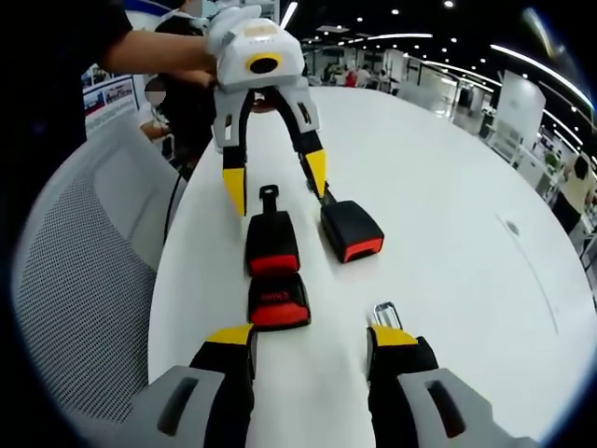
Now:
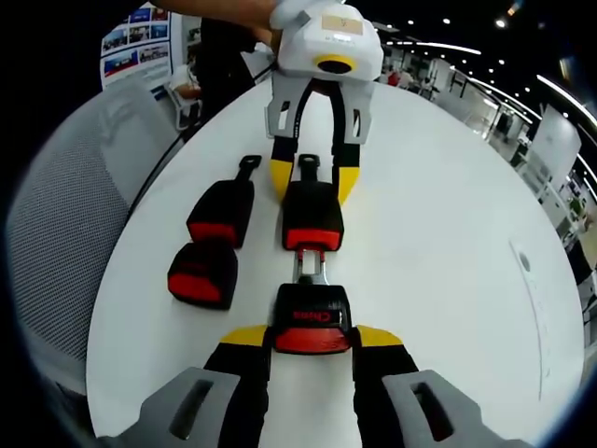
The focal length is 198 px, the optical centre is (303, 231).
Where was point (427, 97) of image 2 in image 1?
[387, 90]
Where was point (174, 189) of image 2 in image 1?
[199, 229]
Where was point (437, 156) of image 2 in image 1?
[418, 153]
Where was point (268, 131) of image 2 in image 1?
moved
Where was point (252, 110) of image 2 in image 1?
hidden
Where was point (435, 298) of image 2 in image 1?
[451, 271]
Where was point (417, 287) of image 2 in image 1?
[436, 267]
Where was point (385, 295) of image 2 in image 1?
[417, 278]
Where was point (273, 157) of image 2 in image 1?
moved
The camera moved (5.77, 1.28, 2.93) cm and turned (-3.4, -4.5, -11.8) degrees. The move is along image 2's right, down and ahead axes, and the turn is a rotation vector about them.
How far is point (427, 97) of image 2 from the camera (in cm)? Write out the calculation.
In image 1: (387, 90)
Lens distortion: too large to triangulate
Estimated depth ~ 304.4 cm
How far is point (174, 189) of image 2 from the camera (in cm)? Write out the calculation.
In image 1: (199, 229)
Lens distortion: too large to triangulate
Estimated depth ~ 22.4 cm
